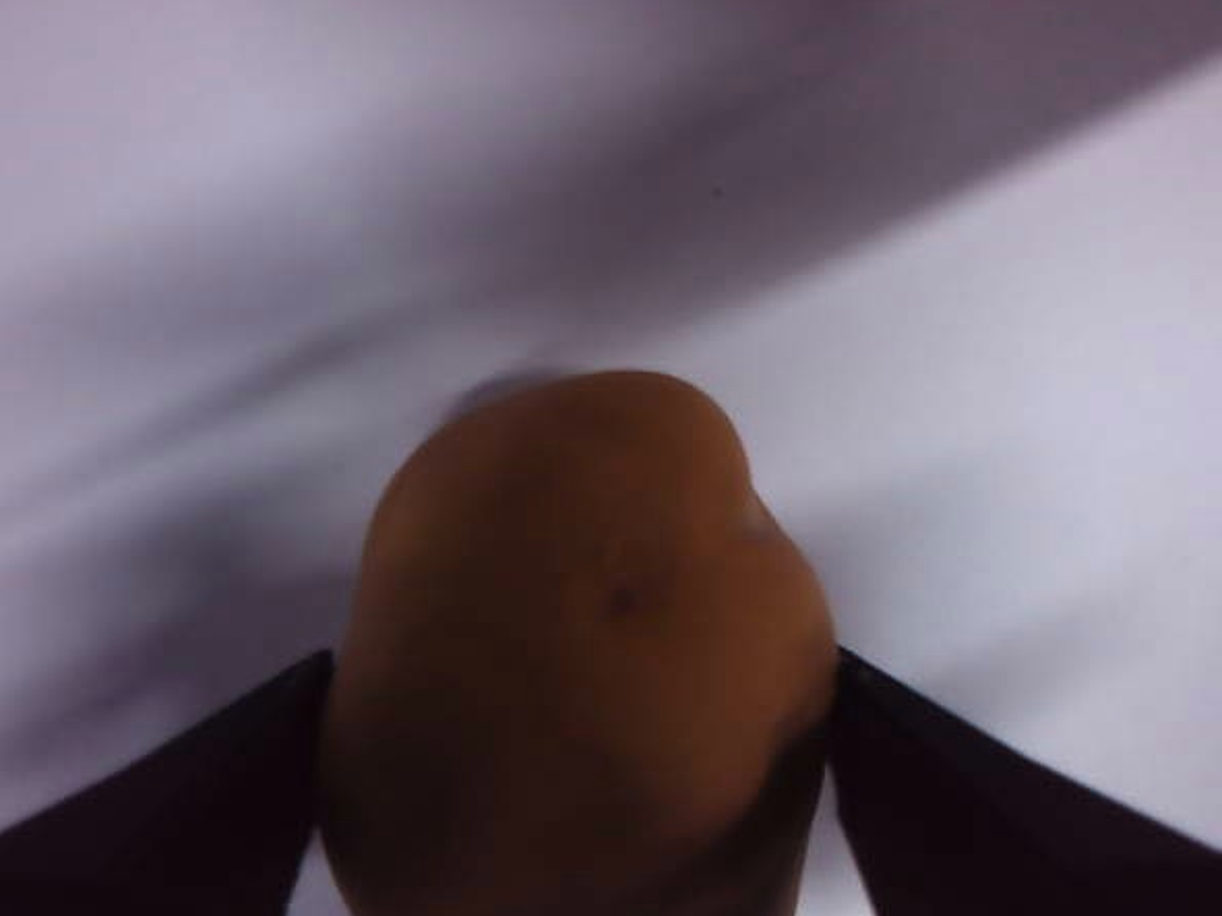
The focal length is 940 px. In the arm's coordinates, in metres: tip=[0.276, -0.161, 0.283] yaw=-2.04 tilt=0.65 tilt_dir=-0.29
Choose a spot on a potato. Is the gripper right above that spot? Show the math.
Potato: pixel (594, 675)
Where the gripper would land: (575, 681)
Error right in the picture: about 0.007 m
Error up in the picture: about -0.003 m
Picture right, in the arm's axes = (cos(yaw), sin(yaw)) = (cos(-2.04), sin(-2.04)) = (-0.452, -0.892)
Picture up, in the arm's axes = (-sin(yaw), cos(yaw)) = (0.892, -0.452)
Move = error right * picture right + error up * picture up = 0.007 * (-0.452, -0.892) + (-0.003) * (0.892, -0.452) = (-0.006, -0.005) m
New position = tip + move = (0.276, -0.161) + (-0.006, -0.005) = (0.270, -0.166) m
Distance to move = sqrt((-0.006)^2 + (-0.005)^2) = 0.008 m
Lined up (within 0.02 m)? 0.008 < 0.02, so yes
